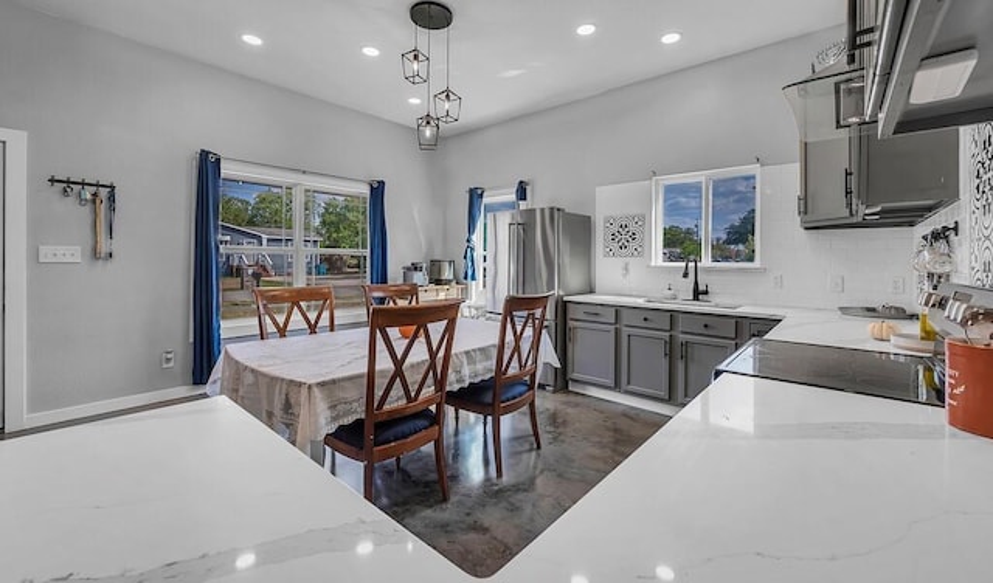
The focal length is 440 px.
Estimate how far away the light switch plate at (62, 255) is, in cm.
332.0
